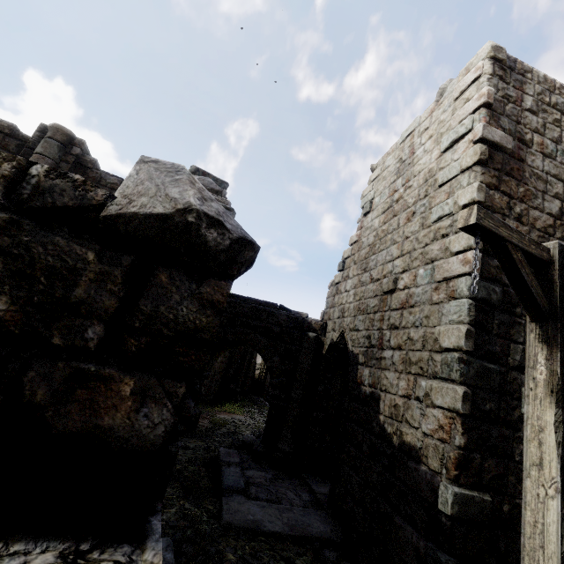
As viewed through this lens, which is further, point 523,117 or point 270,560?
point 523,117

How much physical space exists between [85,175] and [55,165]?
833 mm

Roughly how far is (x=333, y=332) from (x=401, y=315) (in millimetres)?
3194

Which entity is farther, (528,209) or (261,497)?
(261,497)

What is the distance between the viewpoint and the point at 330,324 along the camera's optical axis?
9.09 meters

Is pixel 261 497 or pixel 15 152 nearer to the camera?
pixel 261 497

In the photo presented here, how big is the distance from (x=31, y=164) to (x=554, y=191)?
740 centimetres

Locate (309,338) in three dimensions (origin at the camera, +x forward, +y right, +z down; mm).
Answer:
(8992, 885, 1812)

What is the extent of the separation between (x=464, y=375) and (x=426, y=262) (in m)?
2.27

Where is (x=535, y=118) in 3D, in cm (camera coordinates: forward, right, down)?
(551, 495, -320)

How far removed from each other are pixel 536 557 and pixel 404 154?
795cm

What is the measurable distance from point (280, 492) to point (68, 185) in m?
7.39

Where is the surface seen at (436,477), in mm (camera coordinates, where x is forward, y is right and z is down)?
(3840, 2106, 2658)

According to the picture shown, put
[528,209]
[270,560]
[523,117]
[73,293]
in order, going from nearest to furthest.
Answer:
[73,293], [270,560], [528,209], [523,117]

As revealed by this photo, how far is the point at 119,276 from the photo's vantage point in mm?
1201

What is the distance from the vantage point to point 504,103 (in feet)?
17.6

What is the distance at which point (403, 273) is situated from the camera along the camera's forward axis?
6059mm

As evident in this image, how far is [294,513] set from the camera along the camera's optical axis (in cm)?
555

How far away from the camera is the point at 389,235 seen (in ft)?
23.4

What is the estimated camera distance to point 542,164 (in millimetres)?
5289

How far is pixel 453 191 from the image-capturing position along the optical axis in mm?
5301

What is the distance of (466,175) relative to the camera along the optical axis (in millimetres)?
5086

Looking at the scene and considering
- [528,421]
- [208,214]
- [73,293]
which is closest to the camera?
[73,293]
